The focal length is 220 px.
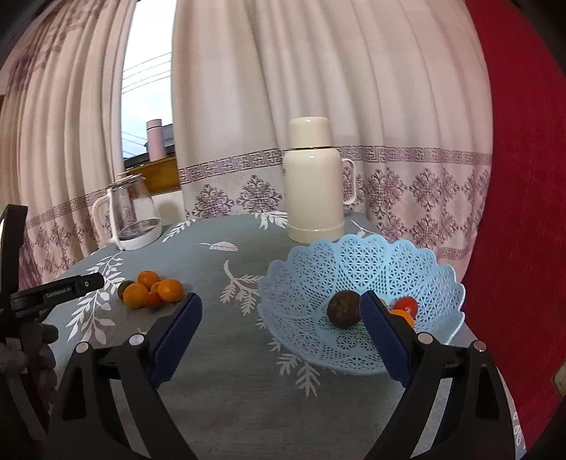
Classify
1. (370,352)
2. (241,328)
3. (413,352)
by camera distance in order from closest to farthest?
(413,352) < (370,352) < (241,328)

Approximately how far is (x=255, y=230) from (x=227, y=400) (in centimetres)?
40.6

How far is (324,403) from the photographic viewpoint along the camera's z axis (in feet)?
0.441

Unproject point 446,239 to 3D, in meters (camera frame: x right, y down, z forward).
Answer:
(0.682, 0.025, 0.706)

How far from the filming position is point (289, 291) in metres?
0.252

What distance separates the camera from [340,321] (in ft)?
0.671

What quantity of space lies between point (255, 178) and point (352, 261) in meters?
0.447

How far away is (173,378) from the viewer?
0.161 metres

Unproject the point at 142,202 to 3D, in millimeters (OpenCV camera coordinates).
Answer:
(-382, -86, 506)

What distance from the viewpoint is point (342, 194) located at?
0.423 meters

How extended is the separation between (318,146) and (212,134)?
0.392 m

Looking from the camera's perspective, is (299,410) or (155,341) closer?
(155,341)

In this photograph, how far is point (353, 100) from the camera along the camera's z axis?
554mm

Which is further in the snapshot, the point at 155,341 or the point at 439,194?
the point at 439,194

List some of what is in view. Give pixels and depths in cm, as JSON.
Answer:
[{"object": "pale-blue lattice plastic basket", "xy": [386, 262], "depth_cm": 27.4}]

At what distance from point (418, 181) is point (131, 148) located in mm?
1101

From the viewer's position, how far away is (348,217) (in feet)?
1.736

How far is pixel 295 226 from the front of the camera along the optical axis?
1.452 feet
